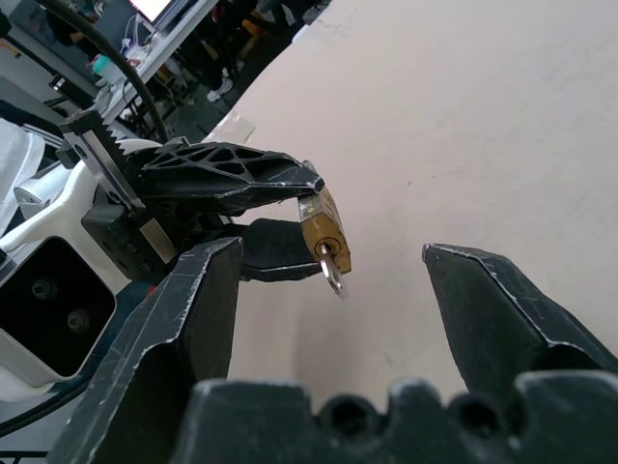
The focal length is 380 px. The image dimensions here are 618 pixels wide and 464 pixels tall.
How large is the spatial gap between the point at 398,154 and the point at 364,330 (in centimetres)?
13.1

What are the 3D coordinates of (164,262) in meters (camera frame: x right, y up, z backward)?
(-0.055, -0.012, -0.151)

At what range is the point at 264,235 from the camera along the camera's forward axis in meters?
0.15

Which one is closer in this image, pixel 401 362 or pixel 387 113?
pixel 401 362

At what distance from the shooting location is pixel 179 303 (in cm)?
6.7

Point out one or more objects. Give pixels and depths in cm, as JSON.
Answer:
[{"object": "small silver metal key", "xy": [330, 271], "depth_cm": 10.4}]

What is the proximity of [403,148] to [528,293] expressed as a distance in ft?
0.73

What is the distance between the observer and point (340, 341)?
22.2 centimetres

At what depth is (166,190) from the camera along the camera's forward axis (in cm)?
13.9

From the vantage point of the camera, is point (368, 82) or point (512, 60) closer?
point (512, 60)

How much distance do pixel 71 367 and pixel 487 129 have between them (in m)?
0.25

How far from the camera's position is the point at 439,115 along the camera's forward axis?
0.888ft

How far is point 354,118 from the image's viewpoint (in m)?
0.34

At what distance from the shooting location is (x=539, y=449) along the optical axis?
0.149 feet

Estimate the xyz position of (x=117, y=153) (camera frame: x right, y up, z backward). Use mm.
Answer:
(-68, 28, -138)

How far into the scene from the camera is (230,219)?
0.589 feet

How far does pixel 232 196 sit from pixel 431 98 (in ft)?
0.73

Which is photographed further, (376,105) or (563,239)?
(376,105)
